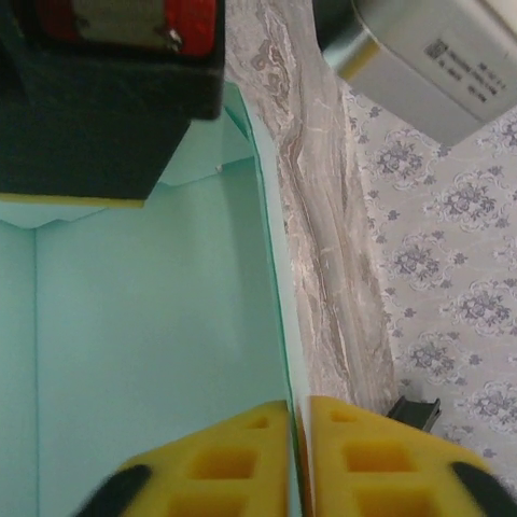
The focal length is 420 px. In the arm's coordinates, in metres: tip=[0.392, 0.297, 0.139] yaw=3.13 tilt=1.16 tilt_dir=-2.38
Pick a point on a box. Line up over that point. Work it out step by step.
Box: pixel (155, 323)
Going straight down, the gripper lands at: (22, 402)
Error right in the picture ≈ 0.020 m
Error up in the picture ≈ 0.027 m
Picture right, in the arm's axes = (cos(yaw), sin(yaw)) = (cos(3.13), sin(3.13)) = (-1.000, 0.012)
Picture up, in the arm's axes = (-sin(yaw), cos(yaw)) = (-0.012, -1.000)
Move = error right × picture right + error up × picture up = 0.020 × (-1.000, 0.012) + 0.027 × (-0.012, -1.000) = (-0.020, -0.027) m
New position = tip + move = (0.392, 0.297) + (-0.020, -0.027) = (0.372, 0.270) m
Length of the move = √((-0.020)² + (-0.027)²) = 0.034 m
Lined up to begin with (within 0.02 m)? 0.034 ≥ 0.02, so no
